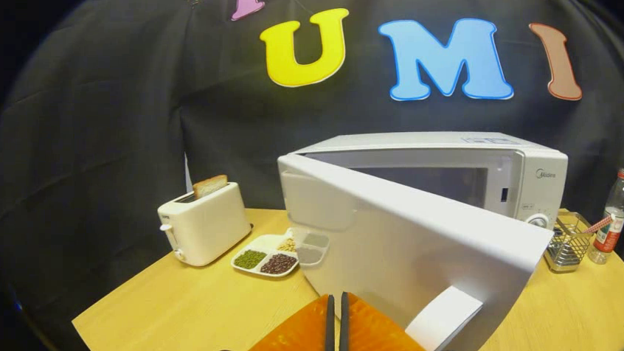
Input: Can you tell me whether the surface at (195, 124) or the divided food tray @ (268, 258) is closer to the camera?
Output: The divided food tray @ (268, 258)
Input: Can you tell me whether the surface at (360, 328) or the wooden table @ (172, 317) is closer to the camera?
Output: The surface at (360, 328)
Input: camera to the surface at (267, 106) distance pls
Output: About 76.6cm
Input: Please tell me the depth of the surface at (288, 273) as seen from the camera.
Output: About 43.4cm
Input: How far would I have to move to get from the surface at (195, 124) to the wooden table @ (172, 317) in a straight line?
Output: About 80.7cm
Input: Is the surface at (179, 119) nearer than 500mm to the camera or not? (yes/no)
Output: No
